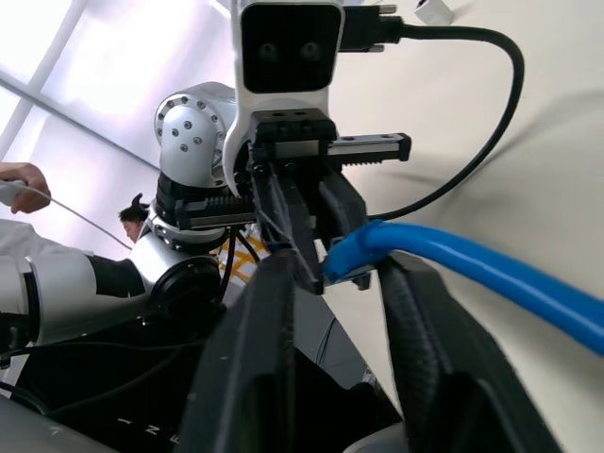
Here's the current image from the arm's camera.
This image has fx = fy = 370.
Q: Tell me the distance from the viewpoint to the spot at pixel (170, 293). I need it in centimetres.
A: 30.8
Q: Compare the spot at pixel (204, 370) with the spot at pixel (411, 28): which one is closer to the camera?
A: spot at pixel (204, 370)
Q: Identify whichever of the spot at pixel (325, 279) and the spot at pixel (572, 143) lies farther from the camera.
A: spot at pixel (572, 143)
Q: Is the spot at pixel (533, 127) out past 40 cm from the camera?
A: no
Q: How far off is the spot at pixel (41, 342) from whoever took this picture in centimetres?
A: 26.9
